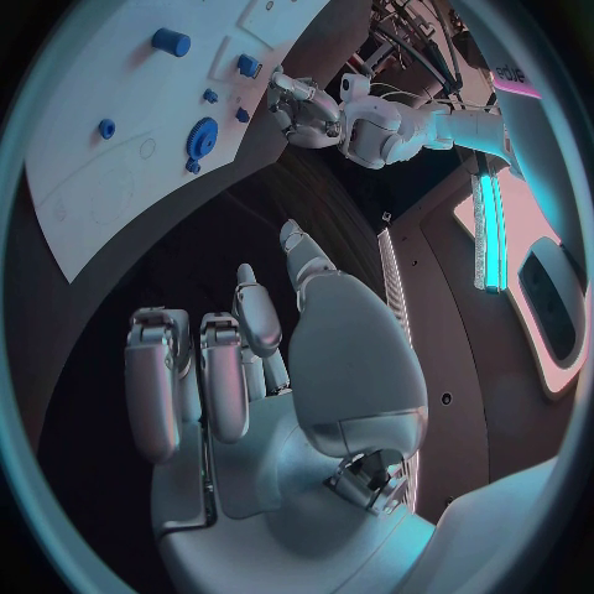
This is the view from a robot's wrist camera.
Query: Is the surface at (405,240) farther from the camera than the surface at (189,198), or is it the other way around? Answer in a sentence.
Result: Checking the surface at (405,240) against the surface at (189,198), the farther from the camera turns out to be the surface at (405,240).
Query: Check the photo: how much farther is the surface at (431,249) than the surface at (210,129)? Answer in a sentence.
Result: Subtracting the depth of the surface at (210,129) from that of the surface at (431,249) gives 138 centimetres.
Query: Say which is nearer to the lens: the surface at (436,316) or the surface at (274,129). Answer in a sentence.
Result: In the comparison between the surface at (436,316) and the surface at (274,129), the closer to the camera is the surface at (274,129).
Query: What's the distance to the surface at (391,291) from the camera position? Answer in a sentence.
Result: The surface at (391,291) lies at roughly 183 centimetres from the camera.
